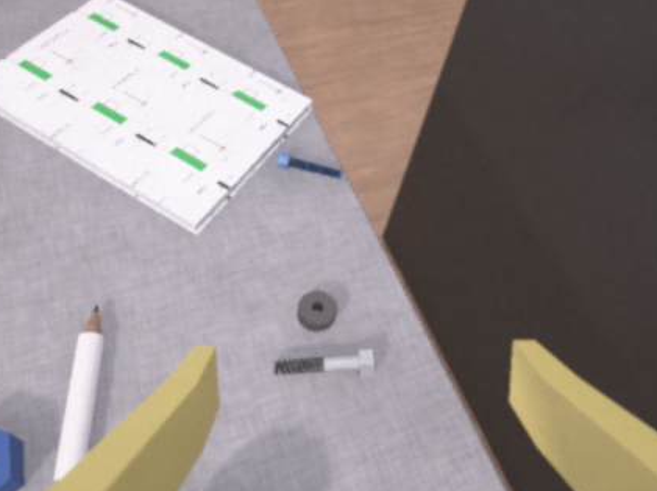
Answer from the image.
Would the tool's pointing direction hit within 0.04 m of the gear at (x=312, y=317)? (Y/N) N
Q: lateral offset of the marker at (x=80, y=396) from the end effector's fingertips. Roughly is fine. Maybe 14 cm left.
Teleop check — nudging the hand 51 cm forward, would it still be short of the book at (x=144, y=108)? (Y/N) N
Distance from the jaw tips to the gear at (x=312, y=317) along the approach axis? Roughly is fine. Close to 20 cm.
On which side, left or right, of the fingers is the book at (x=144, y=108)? Left.
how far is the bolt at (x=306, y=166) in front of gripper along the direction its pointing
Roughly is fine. Still 29 cm.
